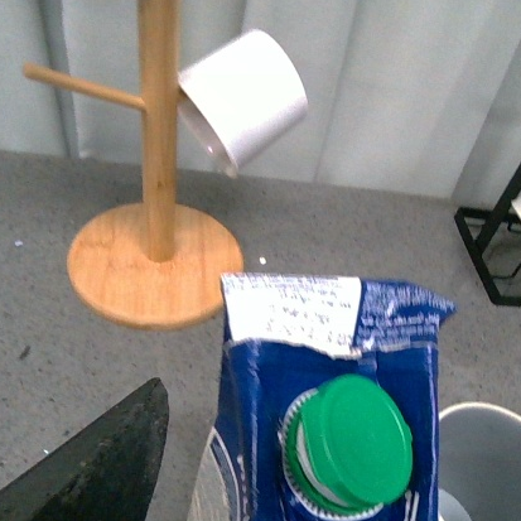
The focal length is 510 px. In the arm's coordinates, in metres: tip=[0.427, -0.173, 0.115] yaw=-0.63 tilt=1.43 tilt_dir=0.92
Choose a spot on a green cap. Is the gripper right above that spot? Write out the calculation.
Green cap: at (348, 438)
Spot straight below the gripper: (358, 444)
Error right in the image: about -0.002 m
Error up in the image: about 0.001 m
Image right, in the arm's axes = (cos(yaw), sin(yaw)) = (cos(-0.63), sin(-0.63)) = (0.808, -0.589)
Image up, in the arm's axes = (-sin(yaw), cos(yaw)) = (0.589, 0.808)
Move = error right * image right + error up * image up = -0.002 * (0.808, -0.589) + 0.001 * (0.589, 0.808) = (-0.001, 0.002) m
Target = tip + move = (0.427, -0.173) + (-0.001, 0.002) = (0.426, -0.171) m
Length of the move = sqrt((-0.001)^2 + 0.002^2) = 0.002 m
Lined up (within 0.02 m)? 0.002 < 0.02, so yes
